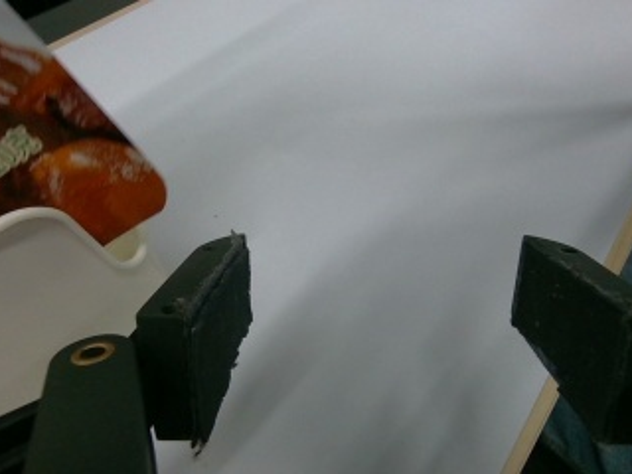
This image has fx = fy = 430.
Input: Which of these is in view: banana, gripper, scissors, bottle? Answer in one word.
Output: Gripper
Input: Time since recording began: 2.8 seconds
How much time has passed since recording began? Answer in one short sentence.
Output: 2.8 seconds have passed since recording began.
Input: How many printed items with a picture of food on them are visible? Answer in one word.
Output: One
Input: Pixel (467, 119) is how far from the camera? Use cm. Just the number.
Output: 25
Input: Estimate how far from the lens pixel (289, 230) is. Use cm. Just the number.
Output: 22
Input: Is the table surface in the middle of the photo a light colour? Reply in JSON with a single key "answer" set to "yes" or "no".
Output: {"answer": "yes"}
